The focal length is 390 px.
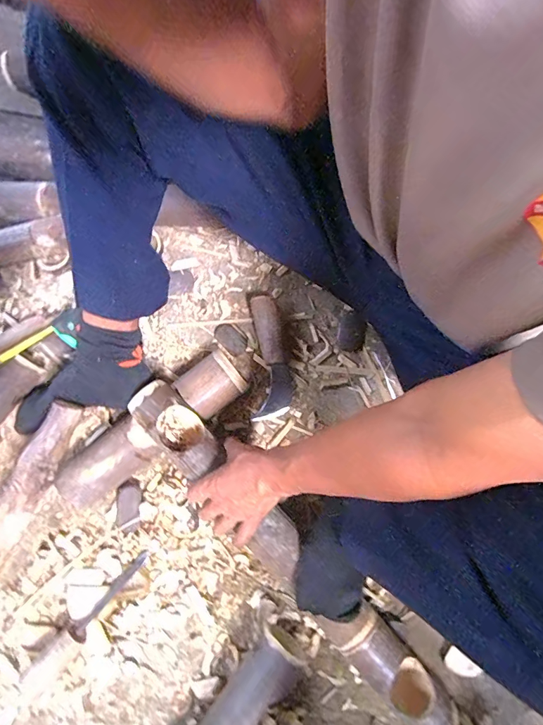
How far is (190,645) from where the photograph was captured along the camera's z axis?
21.94 inches

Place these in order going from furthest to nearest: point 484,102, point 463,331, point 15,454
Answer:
1. point 15,454
2. point 463,331
3. point 484,102

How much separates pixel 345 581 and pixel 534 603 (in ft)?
0.70

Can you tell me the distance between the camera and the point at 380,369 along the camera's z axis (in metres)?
0.66

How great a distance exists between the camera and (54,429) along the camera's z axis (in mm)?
531

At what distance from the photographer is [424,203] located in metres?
0.25

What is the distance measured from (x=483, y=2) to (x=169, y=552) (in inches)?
25.60

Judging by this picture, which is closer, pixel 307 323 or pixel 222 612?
pixel 222 612

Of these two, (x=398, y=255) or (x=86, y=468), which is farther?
(x=86, y=468)

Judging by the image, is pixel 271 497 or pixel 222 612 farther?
pixel 222 612

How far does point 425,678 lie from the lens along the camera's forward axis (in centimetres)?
52.1

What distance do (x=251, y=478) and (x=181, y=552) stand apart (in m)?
0.22

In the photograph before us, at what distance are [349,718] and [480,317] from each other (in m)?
0.60

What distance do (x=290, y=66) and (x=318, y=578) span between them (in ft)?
1.83

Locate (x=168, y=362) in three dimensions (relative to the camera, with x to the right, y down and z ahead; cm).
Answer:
(-17.4, -0.1, 66.2)

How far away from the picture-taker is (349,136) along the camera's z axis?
280mm

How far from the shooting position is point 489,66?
16.1 centimetres

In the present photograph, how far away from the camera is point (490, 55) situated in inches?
6.22

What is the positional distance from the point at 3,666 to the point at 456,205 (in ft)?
2.50

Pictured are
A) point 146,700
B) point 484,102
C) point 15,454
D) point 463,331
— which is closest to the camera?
point 484,102

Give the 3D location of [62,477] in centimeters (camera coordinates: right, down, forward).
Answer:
(-29.7, 16.4, 55.7)

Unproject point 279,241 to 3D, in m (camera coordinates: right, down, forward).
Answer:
(0.010, -0.152, 0.491)

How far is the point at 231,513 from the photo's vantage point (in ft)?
1.66
